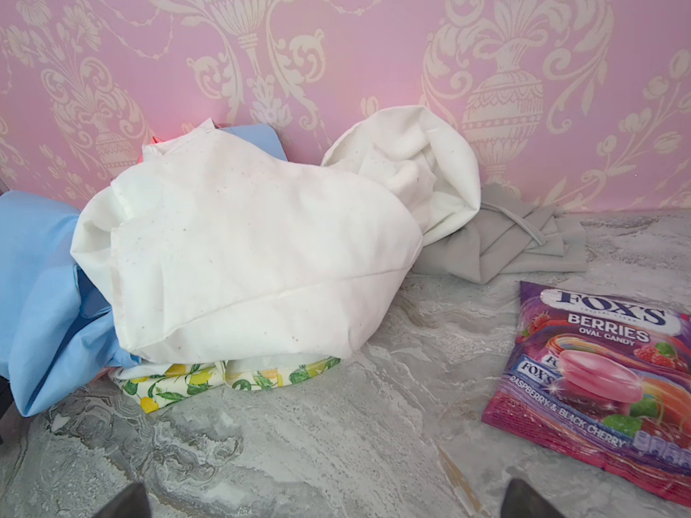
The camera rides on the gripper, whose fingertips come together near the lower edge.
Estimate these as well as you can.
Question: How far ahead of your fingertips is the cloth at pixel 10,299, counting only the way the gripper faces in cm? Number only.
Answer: 23.8

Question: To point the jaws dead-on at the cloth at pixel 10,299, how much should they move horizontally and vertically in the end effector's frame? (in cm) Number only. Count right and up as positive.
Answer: -28.2, -6.9

